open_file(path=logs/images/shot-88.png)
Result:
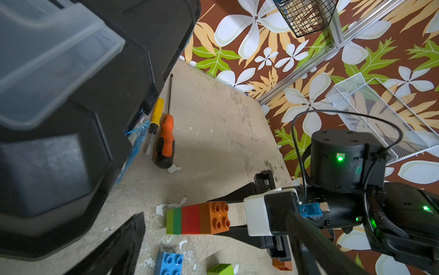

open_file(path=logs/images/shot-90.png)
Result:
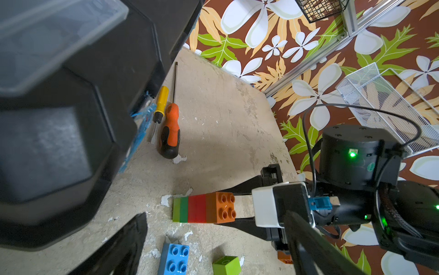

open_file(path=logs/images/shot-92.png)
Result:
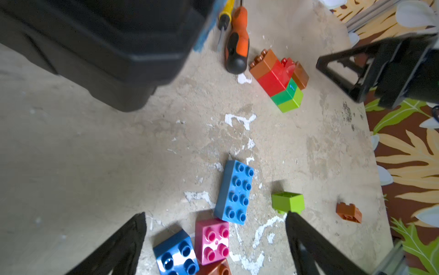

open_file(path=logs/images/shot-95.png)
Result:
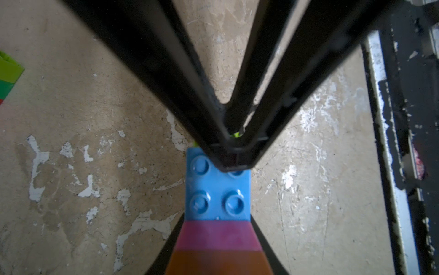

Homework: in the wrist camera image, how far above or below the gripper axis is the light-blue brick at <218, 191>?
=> 32 mm up.
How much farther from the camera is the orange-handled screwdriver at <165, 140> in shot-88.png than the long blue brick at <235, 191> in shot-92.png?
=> 99 mm.
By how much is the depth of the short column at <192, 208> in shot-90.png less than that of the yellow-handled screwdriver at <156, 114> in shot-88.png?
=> 99 mm.
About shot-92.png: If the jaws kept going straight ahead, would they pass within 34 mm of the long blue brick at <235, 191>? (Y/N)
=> N.
